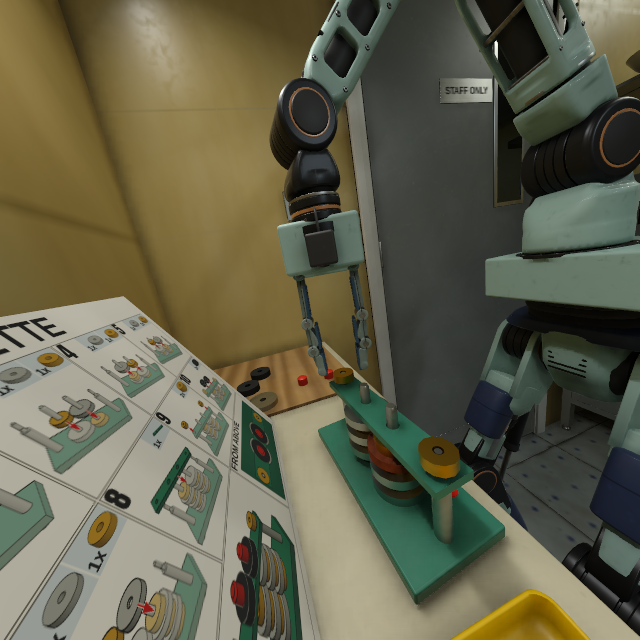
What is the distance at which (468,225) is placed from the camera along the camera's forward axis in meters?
0.91

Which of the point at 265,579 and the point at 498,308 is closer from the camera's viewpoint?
the point at 265,579

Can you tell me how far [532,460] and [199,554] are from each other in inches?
60.22

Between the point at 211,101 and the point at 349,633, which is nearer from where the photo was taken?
the point at 349,633

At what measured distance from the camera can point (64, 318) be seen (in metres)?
0.20

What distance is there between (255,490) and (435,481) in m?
0.17

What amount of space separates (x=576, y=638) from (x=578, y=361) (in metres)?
0.46

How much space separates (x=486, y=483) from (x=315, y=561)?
0.61 m

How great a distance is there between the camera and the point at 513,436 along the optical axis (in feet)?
2.10

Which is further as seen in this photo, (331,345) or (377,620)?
(331,345)

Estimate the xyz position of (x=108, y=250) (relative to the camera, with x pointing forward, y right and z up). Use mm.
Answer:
(483, -432, 142)

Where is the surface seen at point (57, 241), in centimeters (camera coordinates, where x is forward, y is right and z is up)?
(35.7, -39.6, 11.8)

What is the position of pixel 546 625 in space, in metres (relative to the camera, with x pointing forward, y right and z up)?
(0.157, 0.151, -0.203)

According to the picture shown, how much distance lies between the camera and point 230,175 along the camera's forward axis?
0.67 metres

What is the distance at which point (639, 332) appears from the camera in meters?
0.37

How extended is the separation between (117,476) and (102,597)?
0.183ft

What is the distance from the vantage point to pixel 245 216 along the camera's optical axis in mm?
696

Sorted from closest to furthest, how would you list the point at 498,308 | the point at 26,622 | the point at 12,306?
the point at 26,622, the point at 12,306, the point at 498,308

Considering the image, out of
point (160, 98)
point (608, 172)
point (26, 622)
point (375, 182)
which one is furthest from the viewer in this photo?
point (375, 182)

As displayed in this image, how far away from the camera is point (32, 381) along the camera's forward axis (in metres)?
0.14

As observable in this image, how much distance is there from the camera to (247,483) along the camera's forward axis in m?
0.23

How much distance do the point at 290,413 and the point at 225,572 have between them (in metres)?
0.30

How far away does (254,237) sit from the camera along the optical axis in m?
0.71
